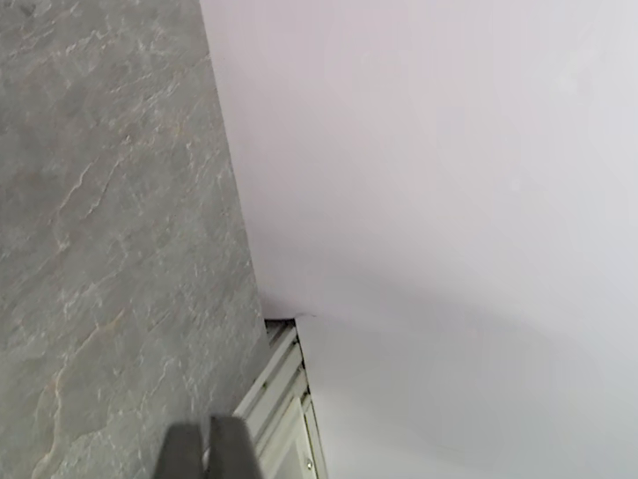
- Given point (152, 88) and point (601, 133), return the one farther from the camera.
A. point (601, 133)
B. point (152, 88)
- A.
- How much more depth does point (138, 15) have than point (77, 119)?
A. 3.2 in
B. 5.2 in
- A.
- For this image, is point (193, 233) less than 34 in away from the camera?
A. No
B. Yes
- B.
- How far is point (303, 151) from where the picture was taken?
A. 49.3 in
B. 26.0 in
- B.
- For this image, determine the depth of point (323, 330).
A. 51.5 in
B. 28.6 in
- B.
